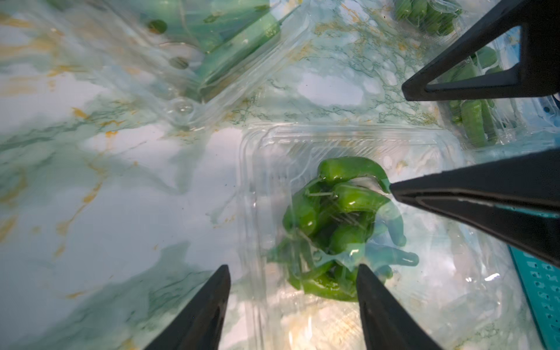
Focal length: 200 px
**Question:** which way from the container at column 185, row 55 are the jaws in the image, right or left? Answer in JSON.
**Answer:** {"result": "right"}

**Question:** Where is the container at column 185, row 55 relative to the curved pepper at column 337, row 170 in the image, left or right? Answer in JSON.
**Answer:** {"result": "left"}

**Question:** For reaching the curved pepper, does the container at column 185, row 55 go up or down in the picture? Answer in JSON.
**Answer:** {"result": "down"}

